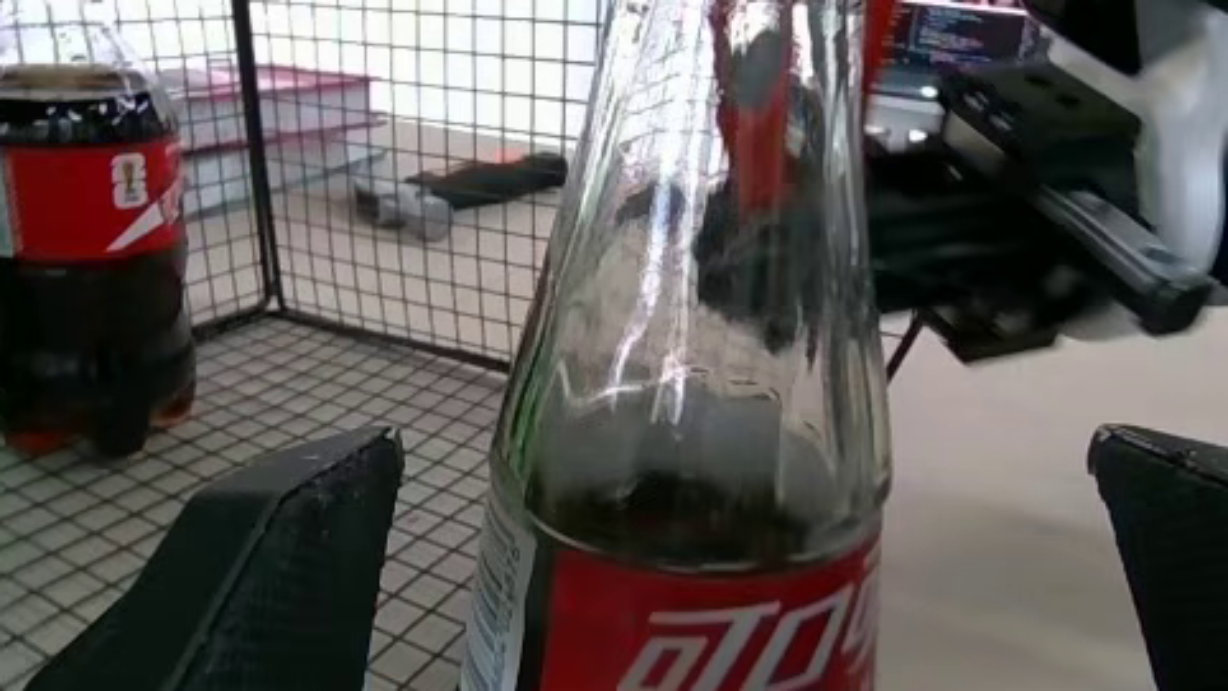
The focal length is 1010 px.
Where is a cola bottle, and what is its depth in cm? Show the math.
Location: (666, 679)
Edge pixels: (509, 395), (885, 417)
Apparent size = √((885 − 509)² + (417 − 395)²) = 377 px
True size ≈ 4.4 cm
Distance from the camera = focal length × true size / apparent size = 1010 × 4.4 / 377 = 11.8 cm
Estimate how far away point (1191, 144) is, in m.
0.20
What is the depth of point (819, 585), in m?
0.11
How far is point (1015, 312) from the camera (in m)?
0.22
